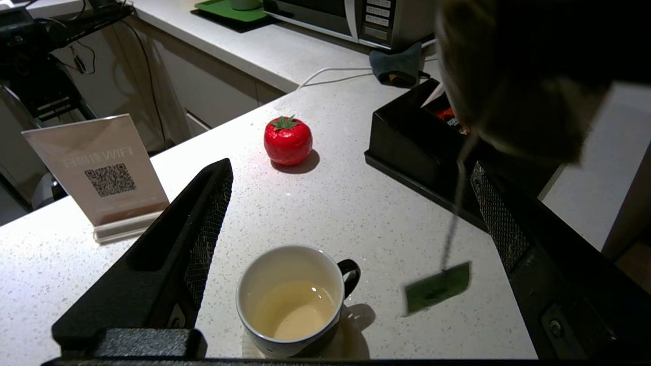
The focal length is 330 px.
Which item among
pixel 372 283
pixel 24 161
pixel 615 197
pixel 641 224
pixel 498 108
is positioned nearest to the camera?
pixel 498 108

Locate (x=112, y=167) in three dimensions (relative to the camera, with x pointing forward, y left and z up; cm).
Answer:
(39.3, 25.5, 2.1)

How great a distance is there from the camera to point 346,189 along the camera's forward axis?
1.639 feet

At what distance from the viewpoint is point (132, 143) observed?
383 millimetres

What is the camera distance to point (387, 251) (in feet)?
1.377

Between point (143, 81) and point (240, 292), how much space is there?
154.9 cm

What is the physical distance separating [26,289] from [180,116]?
1216 mm

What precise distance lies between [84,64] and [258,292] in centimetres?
149.4

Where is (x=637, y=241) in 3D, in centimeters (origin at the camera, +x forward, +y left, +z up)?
(96.7, -93.5, -17.0)

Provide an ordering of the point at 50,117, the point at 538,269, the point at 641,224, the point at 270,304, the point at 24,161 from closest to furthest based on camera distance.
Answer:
the point at 538,269 → the point at 270,304 → the point at 641,224 → the point at 50,117 → the point at 24,161

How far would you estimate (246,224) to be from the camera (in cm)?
45.0

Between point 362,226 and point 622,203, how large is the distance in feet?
1.247

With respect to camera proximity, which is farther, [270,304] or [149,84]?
[149,84]

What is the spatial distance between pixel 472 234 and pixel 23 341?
1.732 ft

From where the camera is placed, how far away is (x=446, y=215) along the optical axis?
0.461 m

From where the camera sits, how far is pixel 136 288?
7.1 centimetres

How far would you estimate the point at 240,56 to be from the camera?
0.849 m

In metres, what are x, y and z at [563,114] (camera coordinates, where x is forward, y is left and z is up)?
(0.061, -0.045, 0.013)

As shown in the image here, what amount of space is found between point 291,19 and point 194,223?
970mm

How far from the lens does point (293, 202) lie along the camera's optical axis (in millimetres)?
481

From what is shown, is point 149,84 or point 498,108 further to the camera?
point 149,84

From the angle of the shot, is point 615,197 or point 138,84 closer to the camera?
point 615,197

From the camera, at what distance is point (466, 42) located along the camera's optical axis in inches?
2.29
